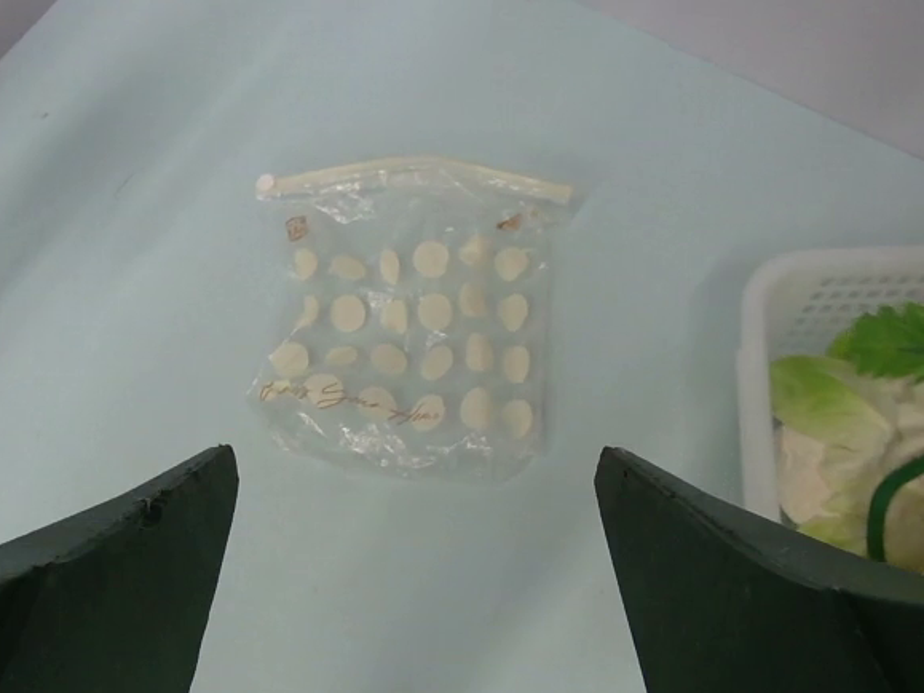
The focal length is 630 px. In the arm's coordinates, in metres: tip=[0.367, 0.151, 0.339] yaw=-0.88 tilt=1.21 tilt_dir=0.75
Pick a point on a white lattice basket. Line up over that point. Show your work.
White lattice basket: pixel (805, 296)
Going straight down, the gripper lands at: (489, 541)
Gap right in the image ≈ 0.207 m
Gap up in the image ≈ 0.139 m
Image right, in the arm's axes = (cos(yaw), sin(yaw)) = (cos(-0.88), sin(-0.88)) = (0.637, -0.771)
Image up, in the arm's axes = (-sin(yaw), cos(yaw)) = (0.771, 0.637)
Move = gap right × image right + gap up × image up = 0.207 × (0.637, -0.771) + 0.139 × (0.771, 0.637) = (0.239, -0.071) m
Target = tip + move = (0.367, 0.151) + (0.239, -0.071) = (0.606, 0.080) m
Distance to move = √(0.239² + (-0.071)²) = 0.249 m
Lined up before the move (within 0.02 m)? 0.249 ≥ 0.02, so no
